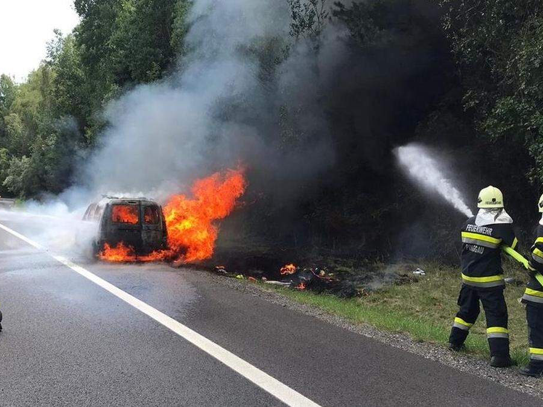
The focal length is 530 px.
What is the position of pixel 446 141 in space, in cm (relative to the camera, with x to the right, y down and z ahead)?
(445, -157, 1332)

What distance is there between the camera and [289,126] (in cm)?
1523

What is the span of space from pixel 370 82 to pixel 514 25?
4972 millimetres

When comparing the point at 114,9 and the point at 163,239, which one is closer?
the point at 163,239

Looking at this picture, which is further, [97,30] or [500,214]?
[97,30]

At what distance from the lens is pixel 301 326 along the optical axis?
5980 millimetres

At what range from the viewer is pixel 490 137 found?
10.6m

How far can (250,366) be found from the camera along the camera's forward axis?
14.6ft

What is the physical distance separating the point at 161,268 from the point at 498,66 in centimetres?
802

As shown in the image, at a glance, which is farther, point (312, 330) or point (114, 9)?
point (114, 9)

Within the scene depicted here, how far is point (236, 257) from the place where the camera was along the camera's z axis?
14515 millimetres

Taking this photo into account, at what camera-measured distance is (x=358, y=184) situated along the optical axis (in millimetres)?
16323

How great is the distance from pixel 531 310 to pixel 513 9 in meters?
7.77

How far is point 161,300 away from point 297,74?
9.90 m

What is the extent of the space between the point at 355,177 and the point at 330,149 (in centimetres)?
117

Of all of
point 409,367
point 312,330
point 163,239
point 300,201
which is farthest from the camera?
point 300,201

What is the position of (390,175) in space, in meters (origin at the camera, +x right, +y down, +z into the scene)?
(3.54, -0.84, 15.54)

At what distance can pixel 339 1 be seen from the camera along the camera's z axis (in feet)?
47.7

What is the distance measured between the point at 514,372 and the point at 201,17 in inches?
655

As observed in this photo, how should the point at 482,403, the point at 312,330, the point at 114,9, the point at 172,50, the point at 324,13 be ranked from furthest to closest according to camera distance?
1. the point at 114,9
2. the point at 172,50
3. the point at 324,13
4. the point at 312,330
5. the point at 482,403

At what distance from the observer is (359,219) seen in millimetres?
15808

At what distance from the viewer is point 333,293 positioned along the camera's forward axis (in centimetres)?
1030

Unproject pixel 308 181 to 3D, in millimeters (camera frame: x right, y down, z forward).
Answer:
(1203, -714, 17266)
